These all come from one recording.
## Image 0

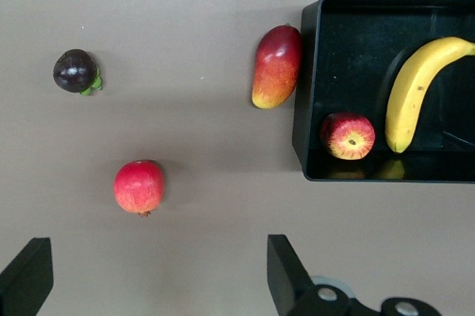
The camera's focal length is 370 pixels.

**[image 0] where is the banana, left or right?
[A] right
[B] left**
[A]

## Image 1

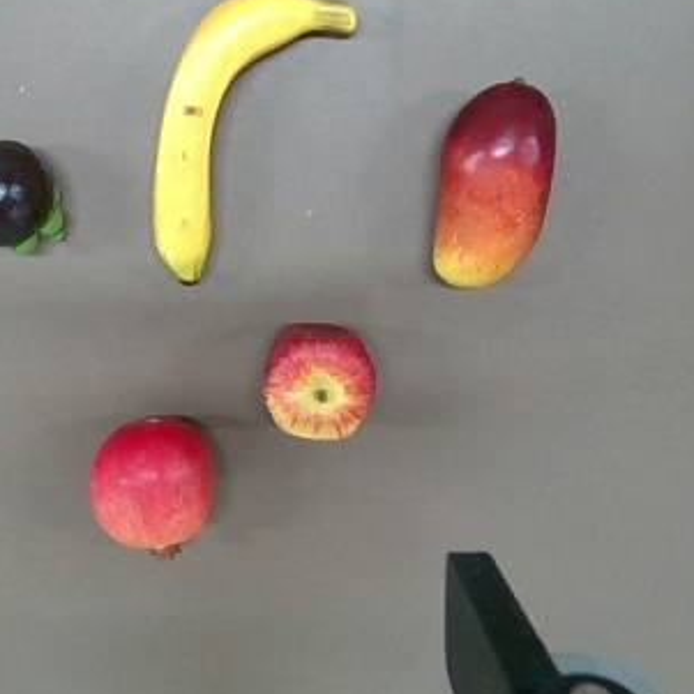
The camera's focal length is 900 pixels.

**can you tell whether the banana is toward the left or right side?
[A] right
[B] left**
[B]

